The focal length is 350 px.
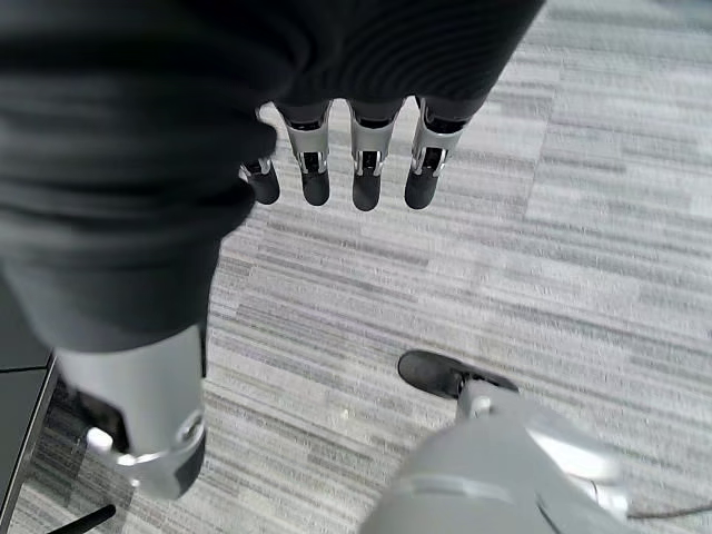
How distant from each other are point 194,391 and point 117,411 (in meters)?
0.015

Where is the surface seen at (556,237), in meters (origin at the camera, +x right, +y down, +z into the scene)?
(0.359, -0.073, 0.580)

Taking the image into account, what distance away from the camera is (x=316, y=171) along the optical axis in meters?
0.169

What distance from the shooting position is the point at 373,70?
73 mm

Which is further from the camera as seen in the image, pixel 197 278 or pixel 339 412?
pixel 339 412

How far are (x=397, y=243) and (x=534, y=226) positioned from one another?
227 millimetres

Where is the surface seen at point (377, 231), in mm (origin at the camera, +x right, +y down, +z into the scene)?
(72, -93, 649)

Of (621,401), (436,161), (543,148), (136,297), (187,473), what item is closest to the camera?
(136,297)

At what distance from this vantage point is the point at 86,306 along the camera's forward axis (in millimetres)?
63

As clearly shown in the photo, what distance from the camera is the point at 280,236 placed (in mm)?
695

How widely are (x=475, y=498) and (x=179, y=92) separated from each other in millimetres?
171

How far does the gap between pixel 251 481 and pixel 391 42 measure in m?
0.730

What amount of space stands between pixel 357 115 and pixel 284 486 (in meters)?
0.664

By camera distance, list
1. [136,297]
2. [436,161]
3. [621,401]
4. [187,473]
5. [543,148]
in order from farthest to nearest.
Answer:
[543,148], [621,401], [436,161], [187,473], [136,297]

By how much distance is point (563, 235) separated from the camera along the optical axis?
57.9cm

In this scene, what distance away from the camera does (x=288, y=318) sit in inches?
26.28

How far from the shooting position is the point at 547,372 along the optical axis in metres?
0.556

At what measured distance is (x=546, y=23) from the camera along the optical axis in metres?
0.629

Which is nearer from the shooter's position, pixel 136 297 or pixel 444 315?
pixel 136 297

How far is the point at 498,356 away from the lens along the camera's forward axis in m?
0.574

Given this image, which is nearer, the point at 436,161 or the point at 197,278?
the point at 197,278

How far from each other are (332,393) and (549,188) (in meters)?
0.511

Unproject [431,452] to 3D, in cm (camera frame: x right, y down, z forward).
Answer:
(4.9, 9.0, 18.5)
